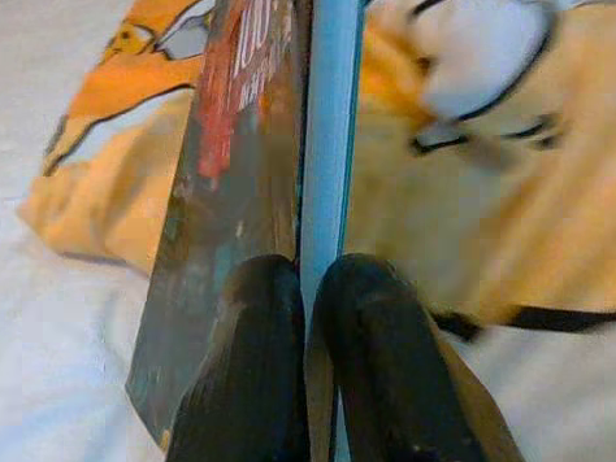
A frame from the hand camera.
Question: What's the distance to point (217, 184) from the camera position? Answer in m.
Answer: That's 0.186 m.

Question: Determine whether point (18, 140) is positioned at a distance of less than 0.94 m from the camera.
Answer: Yes.

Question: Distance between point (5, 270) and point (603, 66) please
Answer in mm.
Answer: roughly 309 mm

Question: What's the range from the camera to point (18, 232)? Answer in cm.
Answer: Around 31.5 cm.

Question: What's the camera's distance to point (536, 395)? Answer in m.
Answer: 0.144 m, roughly.

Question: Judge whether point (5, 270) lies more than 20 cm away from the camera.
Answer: Yes.

